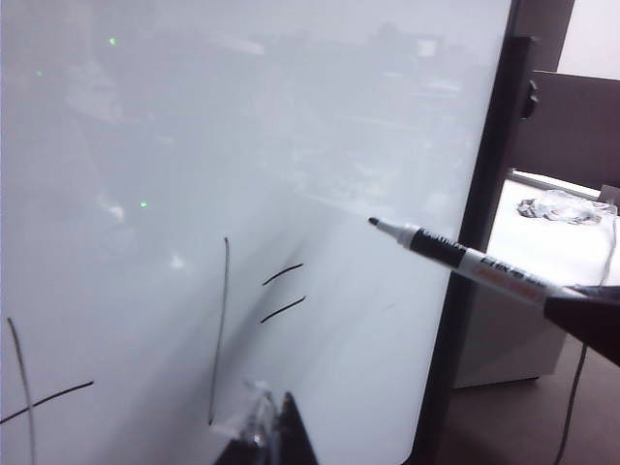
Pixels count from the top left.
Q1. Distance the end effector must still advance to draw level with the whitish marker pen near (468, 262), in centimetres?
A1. 13.2 cm.

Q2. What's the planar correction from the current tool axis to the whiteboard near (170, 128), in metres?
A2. 0.058 m to the left, 0.025 m up.

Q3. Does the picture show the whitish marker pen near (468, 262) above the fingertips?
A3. Yes.

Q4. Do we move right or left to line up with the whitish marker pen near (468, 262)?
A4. Right.

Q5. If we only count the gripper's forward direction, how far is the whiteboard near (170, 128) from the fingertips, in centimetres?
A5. 13.1 cm.

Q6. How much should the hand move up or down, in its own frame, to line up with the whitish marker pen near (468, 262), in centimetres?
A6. 4.6 cm down.

